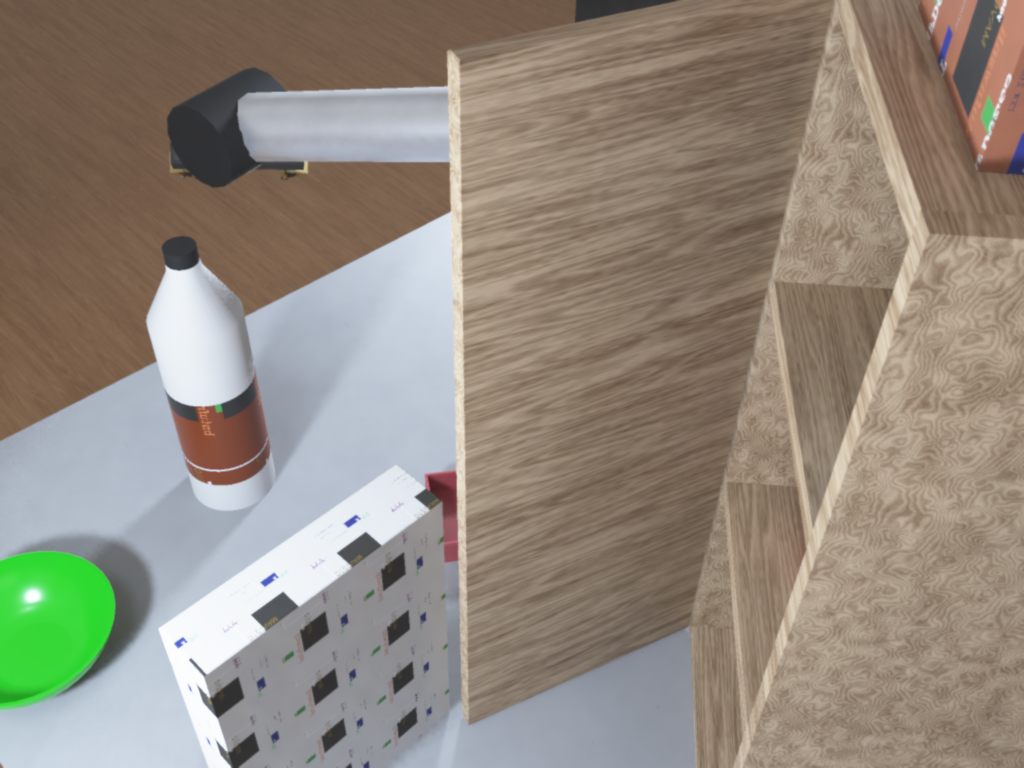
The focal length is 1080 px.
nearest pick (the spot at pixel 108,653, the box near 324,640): the box near 324,640
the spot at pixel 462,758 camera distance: 945 millimetres
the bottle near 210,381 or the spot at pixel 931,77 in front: the spot at pixel 931,77
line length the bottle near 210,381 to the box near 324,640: 351 millimetres
